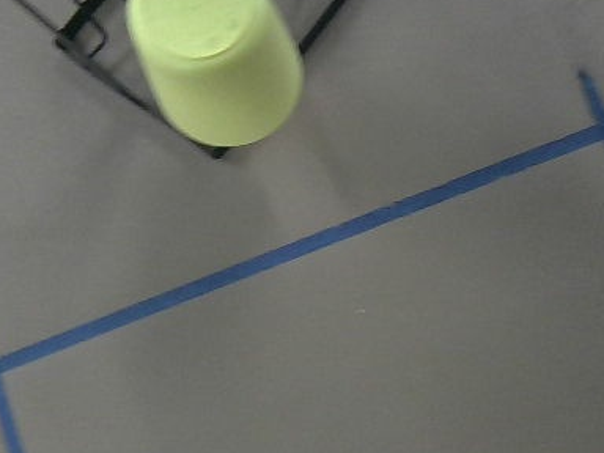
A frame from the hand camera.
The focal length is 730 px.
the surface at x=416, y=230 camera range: 434 mm.
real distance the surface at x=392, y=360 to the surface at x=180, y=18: 226 mm.
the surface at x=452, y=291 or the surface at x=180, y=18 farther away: The surface at x=452, y=291.
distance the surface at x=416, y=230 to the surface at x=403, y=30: 127 mm.
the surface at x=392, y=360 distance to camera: 422 mm.
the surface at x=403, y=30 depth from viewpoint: 458 mm.
